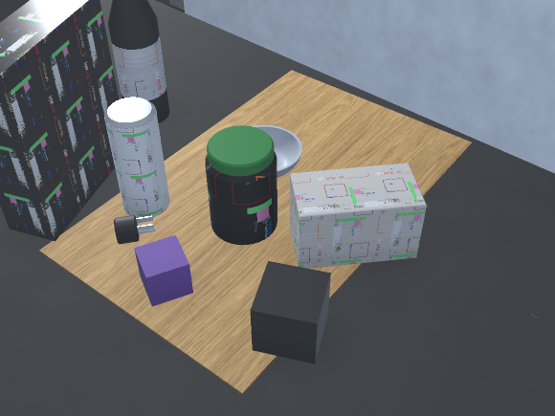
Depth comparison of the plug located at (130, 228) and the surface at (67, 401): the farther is the plug located at (130, 228).
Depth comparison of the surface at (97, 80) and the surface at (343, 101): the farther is the surface at (343, 101).
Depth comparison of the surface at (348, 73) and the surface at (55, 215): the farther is the surface at (348, 73).
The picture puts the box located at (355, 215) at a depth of sixty-seven centimetres.
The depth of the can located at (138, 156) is seventy-one centimetres.
